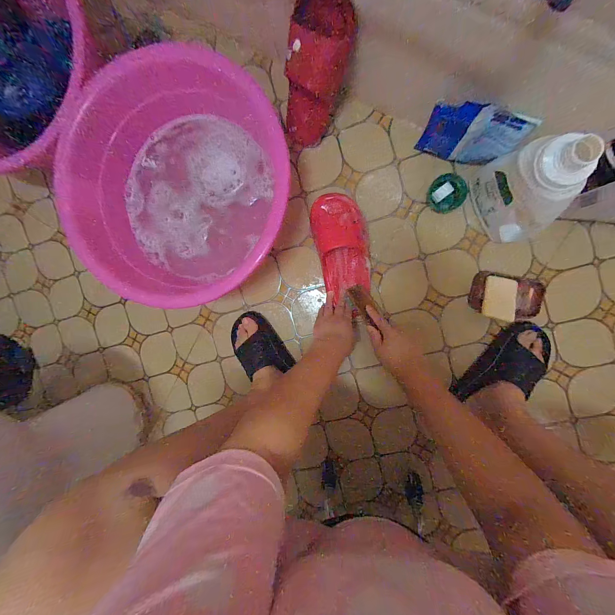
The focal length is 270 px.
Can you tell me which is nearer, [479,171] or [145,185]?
[479,171]

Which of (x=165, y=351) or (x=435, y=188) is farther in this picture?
(x=165, y=351)

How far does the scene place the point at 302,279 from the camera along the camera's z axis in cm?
63.2

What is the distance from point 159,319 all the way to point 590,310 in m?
0.946

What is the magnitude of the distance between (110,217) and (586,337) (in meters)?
1.048

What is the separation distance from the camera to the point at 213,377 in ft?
2.209

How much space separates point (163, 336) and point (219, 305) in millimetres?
161

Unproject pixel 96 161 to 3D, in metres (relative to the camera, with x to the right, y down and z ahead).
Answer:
(-0.433, -0.300, 0.554)

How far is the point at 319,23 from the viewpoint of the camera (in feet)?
1.564

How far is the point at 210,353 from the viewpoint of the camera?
0.671m

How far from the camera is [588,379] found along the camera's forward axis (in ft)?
1.896

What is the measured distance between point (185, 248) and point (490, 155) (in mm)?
630

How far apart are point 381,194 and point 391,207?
0.037 m

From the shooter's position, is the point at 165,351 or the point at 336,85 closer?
the point at 336,85

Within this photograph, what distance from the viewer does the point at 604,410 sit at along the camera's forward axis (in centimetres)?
56.6

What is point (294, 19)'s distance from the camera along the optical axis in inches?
18.53

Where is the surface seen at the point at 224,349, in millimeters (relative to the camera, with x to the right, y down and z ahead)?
(-207, 104, 670)

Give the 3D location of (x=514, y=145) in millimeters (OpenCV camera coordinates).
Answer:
(346, -271, 451)

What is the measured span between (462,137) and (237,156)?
43.1 cm

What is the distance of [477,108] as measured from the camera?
434 mm

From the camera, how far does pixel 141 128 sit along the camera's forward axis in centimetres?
57.6
